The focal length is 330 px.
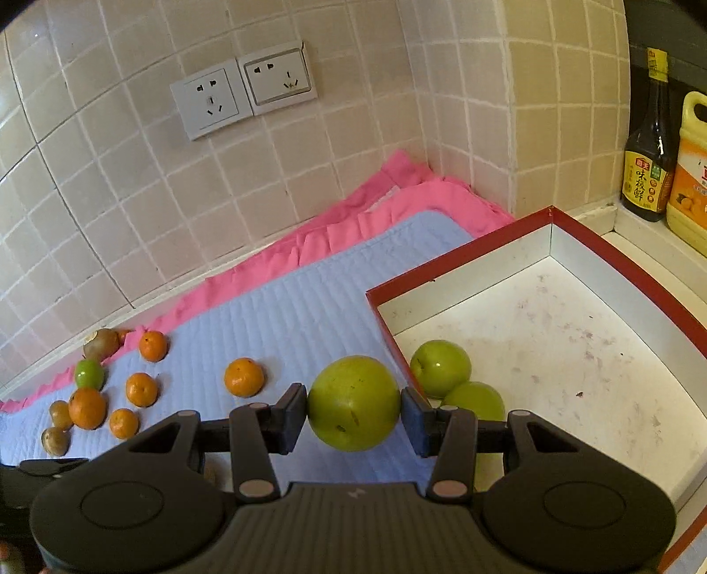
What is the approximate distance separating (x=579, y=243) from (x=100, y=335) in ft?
2.115

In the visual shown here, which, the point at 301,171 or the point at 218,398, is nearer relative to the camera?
the point at 218,398

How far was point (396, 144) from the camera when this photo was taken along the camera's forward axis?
0.448 metres

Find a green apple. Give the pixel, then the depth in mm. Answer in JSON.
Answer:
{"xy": [354, 404], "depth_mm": 124}

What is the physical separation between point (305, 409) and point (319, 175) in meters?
0.388

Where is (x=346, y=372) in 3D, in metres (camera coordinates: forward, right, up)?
(0.133, -0.004, -0.024)

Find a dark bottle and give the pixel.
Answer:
[648,172]

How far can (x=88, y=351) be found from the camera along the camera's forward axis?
0.392m

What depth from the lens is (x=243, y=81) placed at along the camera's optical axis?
319 mm

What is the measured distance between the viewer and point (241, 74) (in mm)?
312

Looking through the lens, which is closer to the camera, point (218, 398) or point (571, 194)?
point (218, 398)

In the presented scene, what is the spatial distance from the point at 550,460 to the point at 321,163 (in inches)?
17.89

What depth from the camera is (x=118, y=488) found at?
0.151 ft

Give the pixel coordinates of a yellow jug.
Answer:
[689,177]

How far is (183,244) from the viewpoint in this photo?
427 millimetres

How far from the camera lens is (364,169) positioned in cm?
45.9

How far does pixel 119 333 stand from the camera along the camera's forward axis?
17.01 inches

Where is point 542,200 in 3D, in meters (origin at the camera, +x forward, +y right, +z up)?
(0.348, 0.231, 0.141)

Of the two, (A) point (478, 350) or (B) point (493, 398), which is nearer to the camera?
(B) point (493, 398)

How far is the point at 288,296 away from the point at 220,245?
0.479ft
